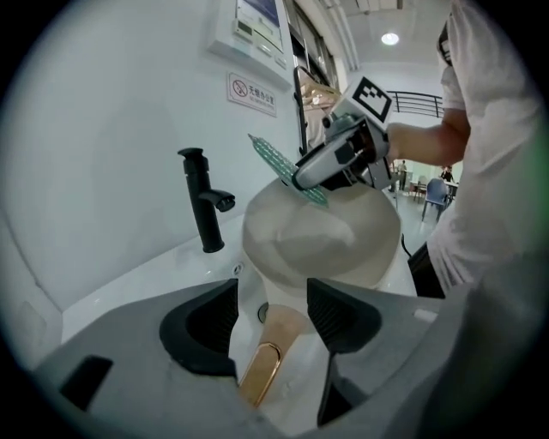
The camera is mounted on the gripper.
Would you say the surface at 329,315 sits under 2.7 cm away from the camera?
no

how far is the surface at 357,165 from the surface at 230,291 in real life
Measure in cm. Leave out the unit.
21.1

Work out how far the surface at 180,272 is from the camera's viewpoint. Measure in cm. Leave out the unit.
18.5

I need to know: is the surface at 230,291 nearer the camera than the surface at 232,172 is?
yes

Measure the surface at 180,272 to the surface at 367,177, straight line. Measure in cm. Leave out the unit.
33.1

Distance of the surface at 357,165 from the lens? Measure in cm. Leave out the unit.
15.9

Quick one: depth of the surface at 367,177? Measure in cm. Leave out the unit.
15.5

